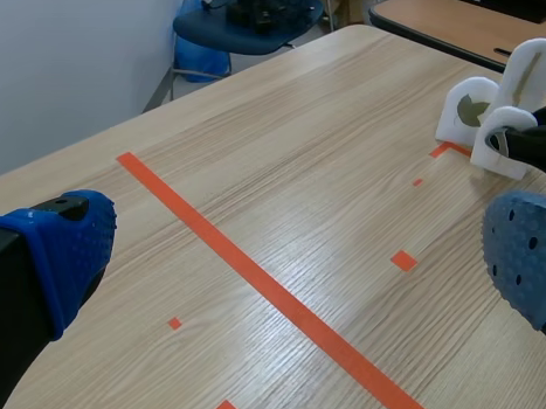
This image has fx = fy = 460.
Give me the range from the camera to the surface at [1, 6].
94.5 centimeters.
How far apart are the surface at [364, 296] and the surface at [140, 271] in real space, point to point?
20.3 centimeters.
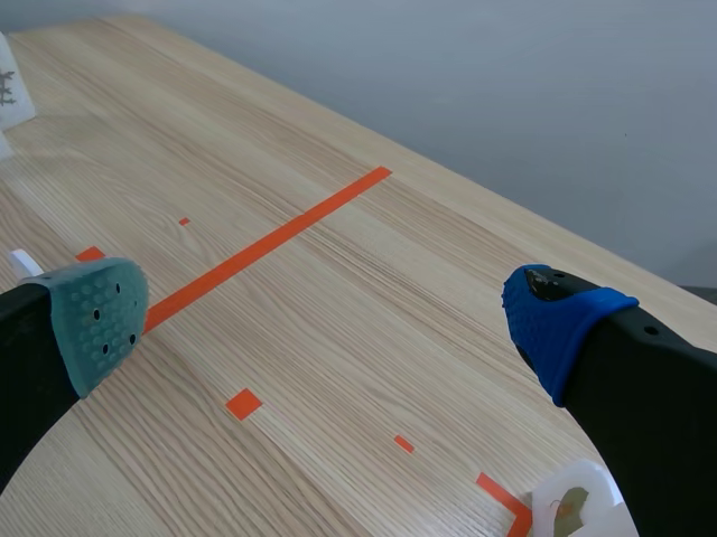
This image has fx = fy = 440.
Give me the range from the camera to the surface at [211, 429].
30.9 centimeters.
How far apart are the surface at [555, 250] and the surface at [67, 167] in real space, point to point?
55.4 centimeters.
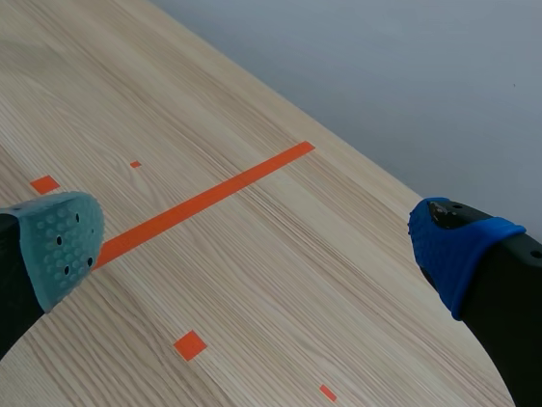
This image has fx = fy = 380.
Give me the range from the camera to the surface at [81, 275].
10.5 centimeters.
How far apart are the surface at [483, 134] and the surface at [482, 41] in real space, point to point?
29.6 centimeters.
